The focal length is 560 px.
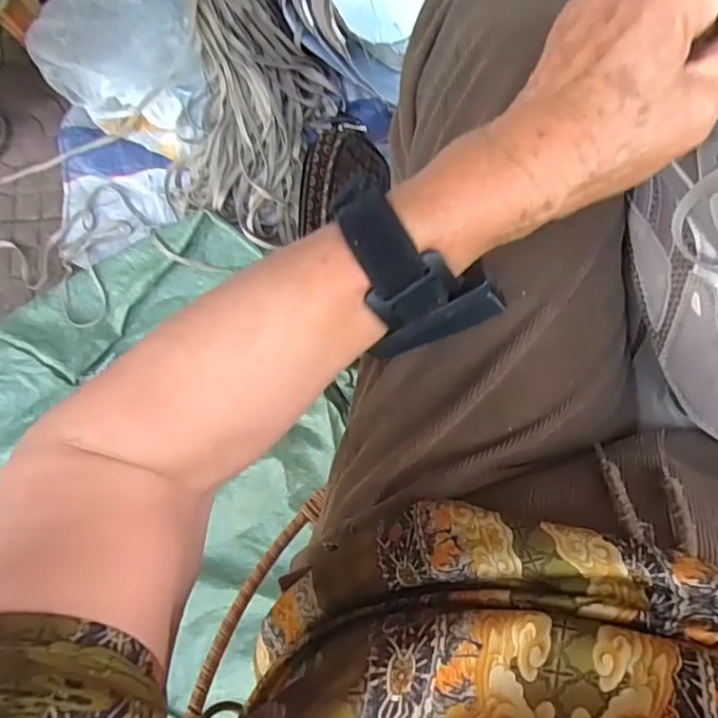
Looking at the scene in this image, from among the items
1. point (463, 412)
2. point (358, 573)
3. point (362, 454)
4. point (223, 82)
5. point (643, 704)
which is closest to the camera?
point (643, 704)

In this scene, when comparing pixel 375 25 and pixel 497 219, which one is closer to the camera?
pixel 497 219

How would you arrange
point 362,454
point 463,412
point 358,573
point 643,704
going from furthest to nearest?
point 362,454, point 463,412, point 358,573, point 643,704

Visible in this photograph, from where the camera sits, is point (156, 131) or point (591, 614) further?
point (156, 131)

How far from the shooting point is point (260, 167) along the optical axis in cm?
75.3

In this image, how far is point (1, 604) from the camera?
19.0 cm

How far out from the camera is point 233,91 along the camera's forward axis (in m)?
0.745

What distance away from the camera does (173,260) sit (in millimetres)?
784

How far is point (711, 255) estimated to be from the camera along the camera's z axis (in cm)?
26.6

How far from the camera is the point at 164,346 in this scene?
0.227 m

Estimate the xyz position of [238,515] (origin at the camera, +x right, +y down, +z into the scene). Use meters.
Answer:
(-0.153, 0.202, 0.741)

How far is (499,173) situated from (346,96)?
642mm

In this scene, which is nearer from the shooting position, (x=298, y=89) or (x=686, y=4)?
(x=686, y=4)

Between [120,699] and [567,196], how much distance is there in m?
0.221

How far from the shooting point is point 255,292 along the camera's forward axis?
227mm

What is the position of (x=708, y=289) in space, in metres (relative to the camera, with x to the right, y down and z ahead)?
(0.175, -0.035, 0.270)

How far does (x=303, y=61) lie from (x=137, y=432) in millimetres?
670

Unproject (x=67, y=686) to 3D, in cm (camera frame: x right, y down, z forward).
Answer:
(-7.9, 8.9, 15.9)

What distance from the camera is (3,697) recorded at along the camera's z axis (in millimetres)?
153

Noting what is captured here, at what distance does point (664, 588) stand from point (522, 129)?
0.597 feet

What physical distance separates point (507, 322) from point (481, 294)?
0.033 meters

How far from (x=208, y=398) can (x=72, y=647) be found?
90 mm

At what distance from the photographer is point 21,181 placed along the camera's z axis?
0.892 m
